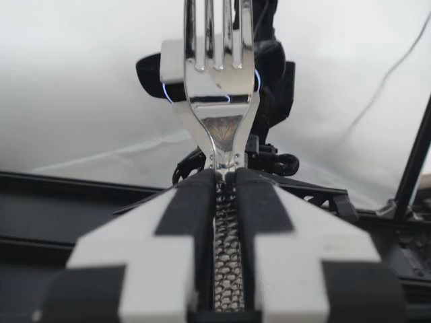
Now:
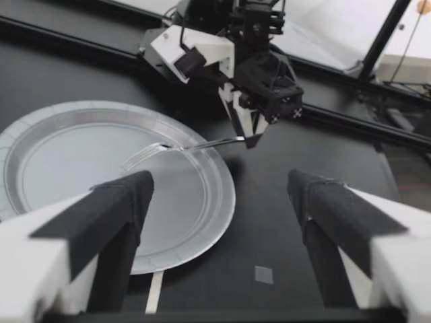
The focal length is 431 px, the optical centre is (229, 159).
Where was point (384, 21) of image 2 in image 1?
[409, 156]
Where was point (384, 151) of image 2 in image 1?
out of view
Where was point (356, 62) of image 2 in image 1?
[388, 202]
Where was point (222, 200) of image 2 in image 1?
out of view
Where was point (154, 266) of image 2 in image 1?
out of view
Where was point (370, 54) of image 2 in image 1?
[402, 191]
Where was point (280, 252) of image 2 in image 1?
out of view
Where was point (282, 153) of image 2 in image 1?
out of view
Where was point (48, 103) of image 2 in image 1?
out of view
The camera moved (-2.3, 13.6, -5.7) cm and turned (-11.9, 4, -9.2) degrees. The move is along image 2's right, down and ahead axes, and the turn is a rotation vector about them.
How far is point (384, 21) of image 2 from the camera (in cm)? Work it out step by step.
Same point in image 1: (409, 156)
Lens distortion: small
With the camera's turn undone = (409, 156) rotated by (11.9, -4, 9.2) degrees = (383, 93)
Shift in y = 93 - 21 = 72 px
Pixels from centre = 93 - 159 = -66 px
Depth = (focal length * move down - pixels from centre * move ahead) / shift = (431 * 13.6 - (-66) * (-5.7)) / 72 = (5861.6 - 376.2) / 72 = 5485.4 / 72 = 76.2 cm
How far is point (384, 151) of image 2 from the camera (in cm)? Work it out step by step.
Same point in image 1: out of view, so can't triangulate
Estimated depth: about 68.9 cm
